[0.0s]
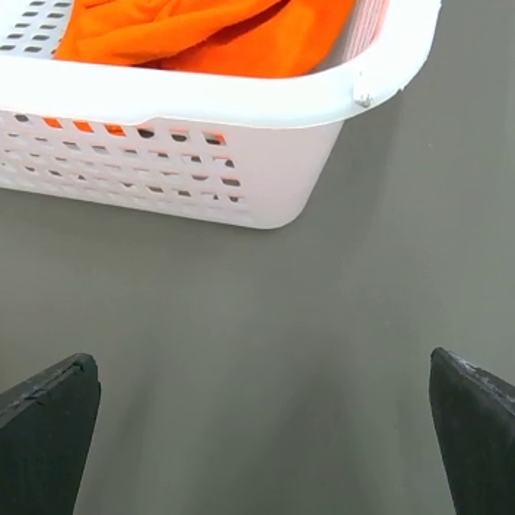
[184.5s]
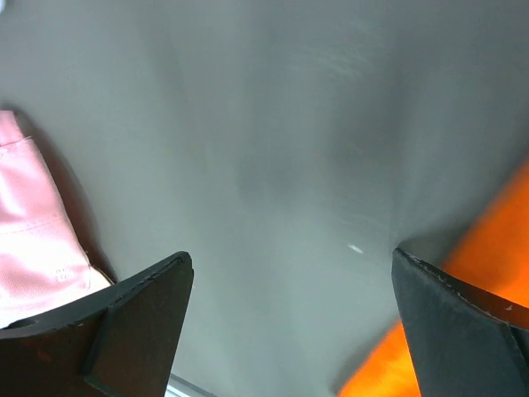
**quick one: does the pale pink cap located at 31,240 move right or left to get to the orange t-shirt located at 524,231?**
right

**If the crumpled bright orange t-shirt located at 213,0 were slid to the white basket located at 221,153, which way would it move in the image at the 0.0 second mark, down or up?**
down

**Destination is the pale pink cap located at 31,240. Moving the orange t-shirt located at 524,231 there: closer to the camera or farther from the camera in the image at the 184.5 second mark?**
farther

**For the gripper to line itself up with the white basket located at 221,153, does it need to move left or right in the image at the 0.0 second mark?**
left

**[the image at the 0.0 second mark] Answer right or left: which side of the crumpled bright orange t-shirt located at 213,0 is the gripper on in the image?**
right

